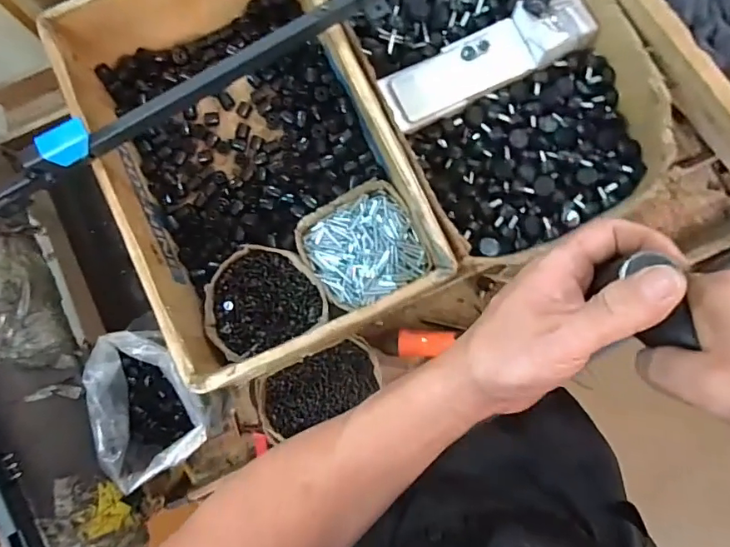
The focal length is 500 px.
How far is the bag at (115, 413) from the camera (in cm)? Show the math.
Endpoints: (100, 337), (176, 466)
Actual size: about 19.7 cm
Apparent size = sqrt((176 - 100)^2 + (466 - 337)^2) = 150 px
Depth = focal length * actual size / apparent size = 500 * 19.7 / 150 = 65.7 cm
